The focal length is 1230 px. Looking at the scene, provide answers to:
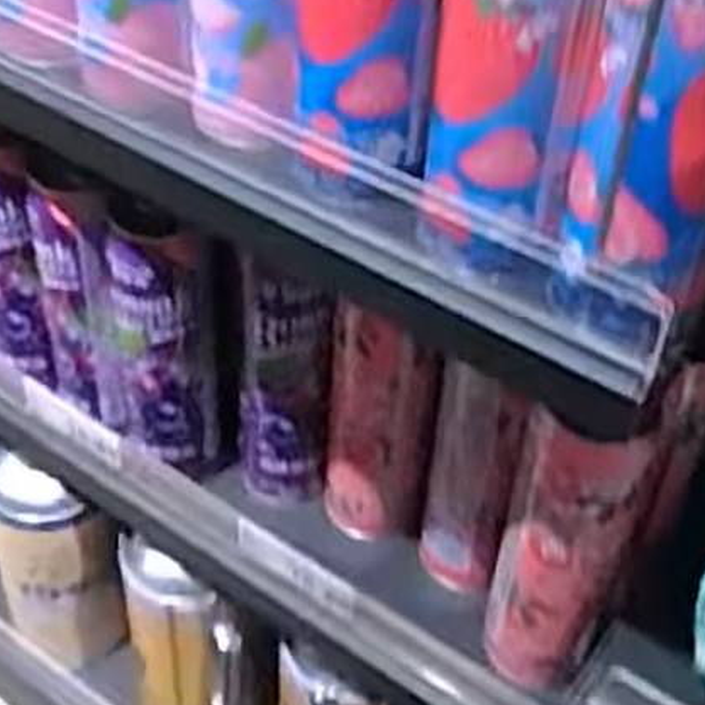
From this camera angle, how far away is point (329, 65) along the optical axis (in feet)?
1.704

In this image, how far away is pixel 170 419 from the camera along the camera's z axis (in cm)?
81.0

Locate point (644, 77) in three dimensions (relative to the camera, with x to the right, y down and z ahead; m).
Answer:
(0.100, -0.095, 0.430)

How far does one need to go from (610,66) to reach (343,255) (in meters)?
0.161

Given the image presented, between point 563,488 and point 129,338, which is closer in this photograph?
point 563,488

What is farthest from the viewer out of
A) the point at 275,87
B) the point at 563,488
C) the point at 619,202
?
the point at 563,488

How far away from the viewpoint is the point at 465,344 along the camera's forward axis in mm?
545

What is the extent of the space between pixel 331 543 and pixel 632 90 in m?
0.490

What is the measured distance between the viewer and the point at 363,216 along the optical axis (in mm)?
562

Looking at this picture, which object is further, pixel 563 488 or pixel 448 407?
pixel 448 407

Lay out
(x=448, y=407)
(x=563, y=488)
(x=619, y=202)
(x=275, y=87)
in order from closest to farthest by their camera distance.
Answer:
(x=619, y=202) < (x=275, y=87) < (x=563, y=488) < (x=448, y=407)

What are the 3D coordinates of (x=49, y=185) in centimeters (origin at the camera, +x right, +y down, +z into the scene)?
(-18.4, -10.2, 73.1)

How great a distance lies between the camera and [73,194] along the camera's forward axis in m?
0.729

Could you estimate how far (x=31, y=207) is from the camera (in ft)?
2.448

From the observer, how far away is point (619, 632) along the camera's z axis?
707 mm

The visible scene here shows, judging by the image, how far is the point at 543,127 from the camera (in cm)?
48.6

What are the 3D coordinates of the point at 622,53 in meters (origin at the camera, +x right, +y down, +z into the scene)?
(0.093, -0.104, 0.429)

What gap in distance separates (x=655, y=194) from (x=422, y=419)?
1.024ft

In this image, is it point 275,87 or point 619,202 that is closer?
point 619,202

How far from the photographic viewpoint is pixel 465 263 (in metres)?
0.536

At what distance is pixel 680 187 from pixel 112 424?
1.652 ft

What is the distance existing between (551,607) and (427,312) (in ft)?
0.812

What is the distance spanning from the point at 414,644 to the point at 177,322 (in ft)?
0.819
